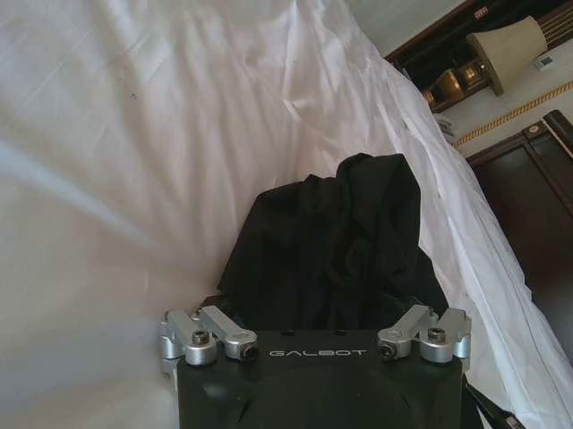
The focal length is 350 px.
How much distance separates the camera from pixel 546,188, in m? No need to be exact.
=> Its depth is about 1.79 meters.
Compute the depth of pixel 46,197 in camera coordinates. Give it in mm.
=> Estimated at 133 millimeters.
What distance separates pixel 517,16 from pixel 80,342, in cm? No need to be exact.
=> It comes to 387 centimeters.
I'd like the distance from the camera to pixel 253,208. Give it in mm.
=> I'd say 233 millimeters.
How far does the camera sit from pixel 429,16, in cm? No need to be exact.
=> I'd estimate 313 centimeters.
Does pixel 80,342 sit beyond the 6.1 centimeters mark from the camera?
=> Yes.
